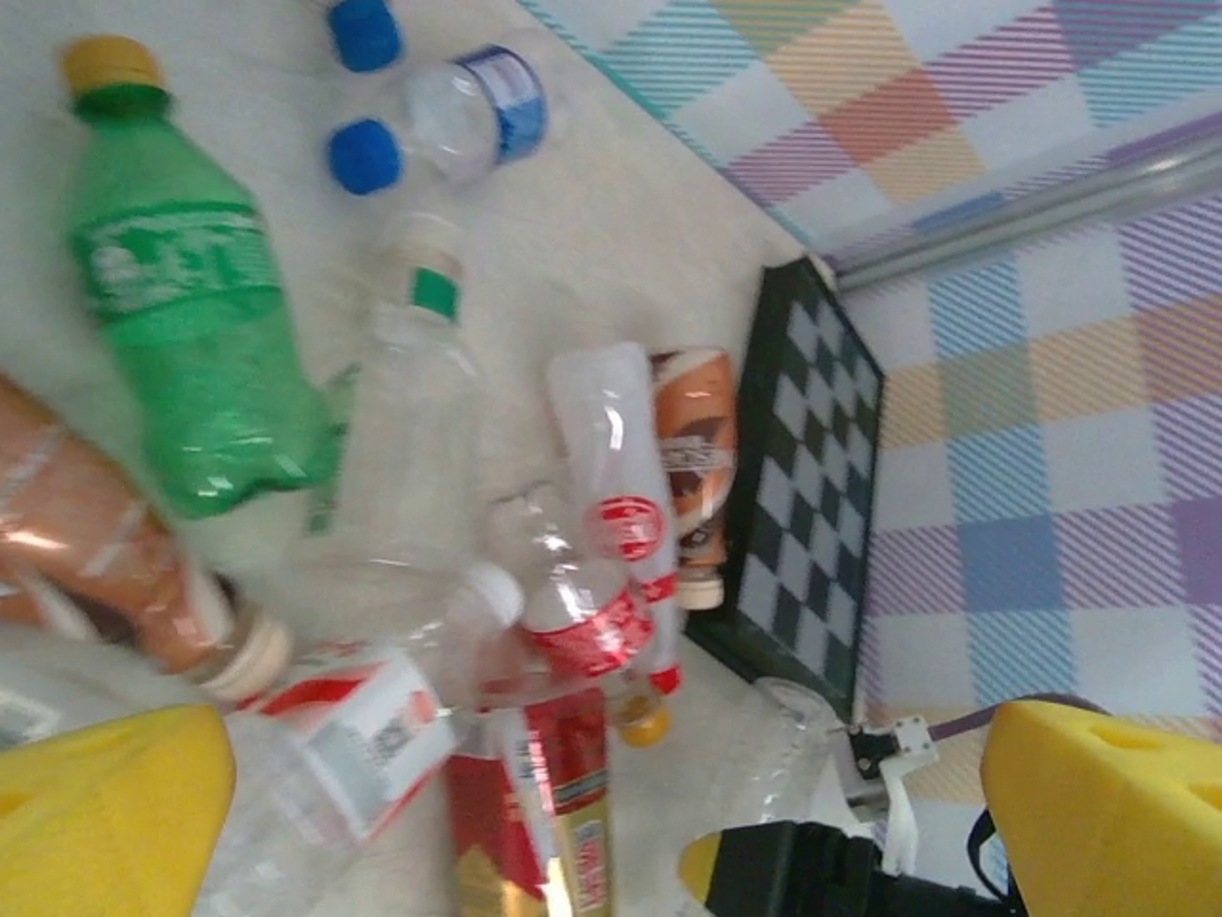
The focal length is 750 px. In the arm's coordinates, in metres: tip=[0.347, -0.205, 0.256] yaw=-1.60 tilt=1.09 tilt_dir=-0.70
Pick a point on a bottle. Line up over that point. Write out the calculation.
Bottle: at (167, 237)
Where the gripper would land: (35, 721)
Error right in the picture ≈ -0.009 m (as if seen from straight overhead; perspective puts the point's pixel right of the landing spot)
Error up in the picture ≈ 0.145 m
Picture right, in the arm's axes = (cos(yaw), sin(yaw)) = (cos(-1.60), sin(-1.60)) = (-0.029, -1.000)
Picture up, in the arm's axes = (-sin(yaw), cos(yaw)) = (1.000, -0.029)
Move = error right * picture right + error up * picture up = -0.009 * (-0.029, -1.000) + 0.145 * (1.000, -0.029) = (0.145, 0.005) m
New position = tip + move = (0.347, -0.205) + (0.145, 0.005) = (0.492, -0.200) m
Length of the move = sqrt(0.145^2 + 0.005^2) = 0.145 m
Lined up before moving (within 0.02 m)? 0.145 >= 0.02, so no
